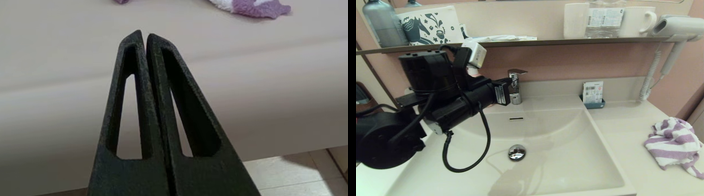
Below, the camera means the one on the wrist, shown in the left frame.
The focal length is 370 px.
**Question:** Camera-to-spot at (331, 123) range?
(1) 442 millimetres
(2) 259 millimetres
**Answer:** 2

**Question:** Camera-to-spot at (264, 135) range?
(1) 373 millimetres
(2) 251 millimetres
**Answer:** 2

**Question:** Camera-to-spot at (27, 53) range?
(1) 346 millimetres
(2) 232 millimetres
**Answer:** 2

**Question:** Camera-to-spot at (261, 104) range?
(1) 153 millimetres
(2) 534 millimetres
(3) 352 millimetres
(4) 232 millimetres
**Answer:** 4

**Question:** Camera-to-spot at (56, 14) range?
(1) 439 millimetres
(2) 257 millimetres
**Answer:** 2

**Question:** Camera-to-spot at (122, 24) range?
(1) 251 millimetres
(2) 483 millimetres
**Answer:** 1

